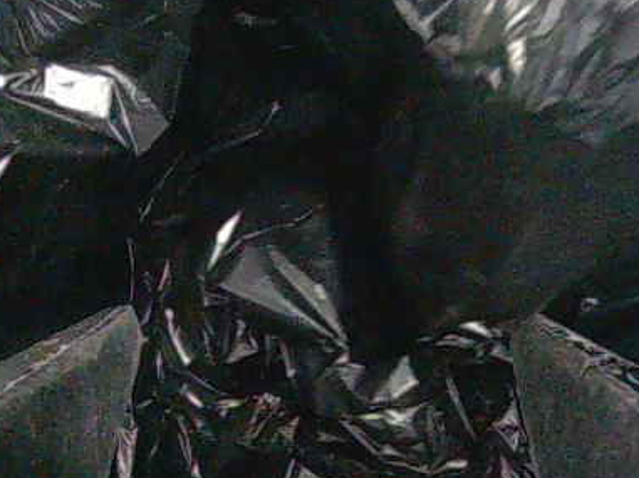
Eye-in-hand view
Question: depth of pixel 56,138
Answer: 0.133 metres

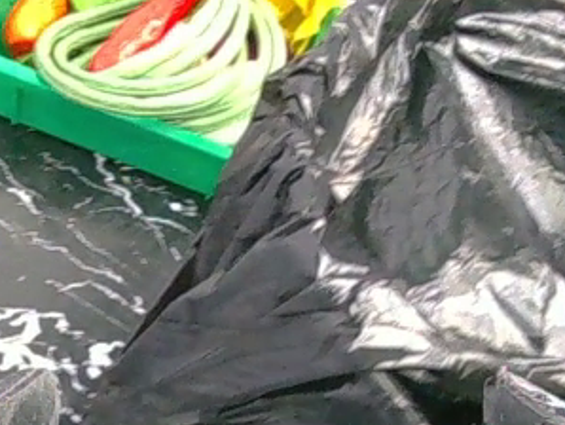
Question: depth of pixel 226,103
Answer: 0.525 metres

